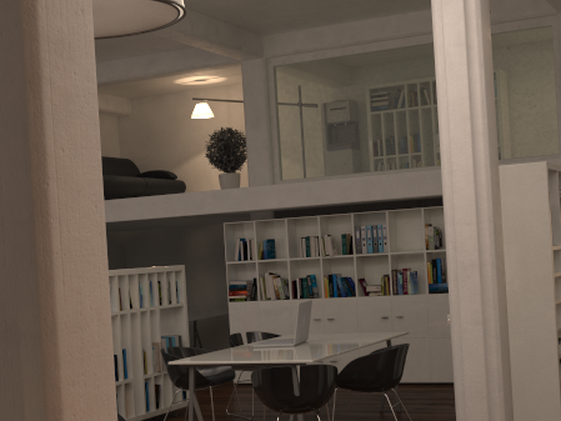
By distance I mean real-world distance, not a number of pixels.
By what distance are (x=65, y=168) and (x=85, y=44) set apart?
0.47m

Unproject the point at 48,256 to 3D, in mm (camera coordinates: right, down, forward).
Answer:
(-760, 151, 3579)

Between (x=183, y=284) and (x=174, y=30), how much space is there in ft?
11.1

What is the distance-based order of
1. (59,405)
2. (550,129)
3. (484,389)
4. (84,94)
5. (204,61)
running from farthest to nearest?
1. (204,61)
2. (550,129)
3. (484,389)
4. (84,94)
5. (59,405)

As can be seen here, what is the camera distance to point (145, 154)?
22.6 m

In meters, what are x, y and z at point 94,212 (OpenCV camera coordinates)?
(-0.65, 0.01, 3.83)

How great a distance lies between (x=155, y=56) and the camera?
1798cm

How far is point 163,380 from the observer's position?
1345 cm

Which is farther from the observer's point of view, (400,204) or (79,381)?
(400,204)

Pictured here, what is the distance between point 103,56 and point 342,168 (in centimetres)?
436

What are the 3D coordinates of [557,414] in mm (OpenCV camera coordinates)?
(2658, 1962, 10778)

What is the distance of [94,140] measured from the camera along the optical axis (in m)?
3.87

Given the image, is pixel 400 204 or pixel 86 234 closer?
pixel 86 234

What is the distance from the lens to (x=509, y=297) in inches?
432

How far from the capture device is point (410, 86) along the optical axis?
16.5m

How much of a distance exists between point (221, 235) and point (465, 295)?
41.9 feet

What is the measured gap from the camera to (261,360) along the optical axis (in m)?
10.8

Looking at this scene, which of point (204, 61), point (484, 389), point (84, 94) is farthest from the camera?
point (204, 61)

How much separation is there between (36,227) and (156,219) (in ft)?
44.9

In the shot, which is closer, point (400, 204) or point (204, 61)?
point (400, 204)

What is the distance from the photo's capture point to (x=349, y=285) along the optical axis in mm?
16152

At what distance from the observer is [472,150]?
9.41 m

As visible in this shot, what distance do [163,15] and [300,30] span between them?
31.4 feet
